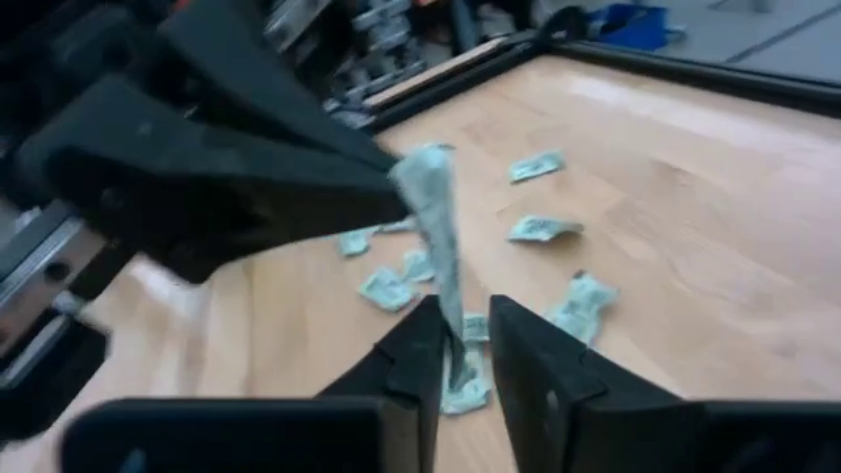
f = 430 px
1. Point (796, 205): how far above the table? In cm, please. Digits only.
0.0
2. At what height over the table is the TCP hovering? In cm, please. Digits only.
14.2
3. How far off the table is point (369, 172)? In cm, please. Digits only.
18.2
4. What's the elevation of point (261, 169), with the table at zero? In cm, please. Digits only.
19.0
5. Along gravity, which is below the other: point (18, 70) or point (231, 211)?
point (231, 211)
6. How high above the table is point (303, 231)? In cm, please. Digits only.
16.9
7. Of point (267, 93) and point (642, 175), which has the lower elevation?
point (642, 175)
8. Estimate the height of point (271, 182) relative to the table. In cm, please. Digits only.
18.7
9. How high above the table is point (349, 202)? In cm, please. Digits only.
17.7
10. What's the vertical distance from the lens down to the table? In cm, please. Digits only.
22.1
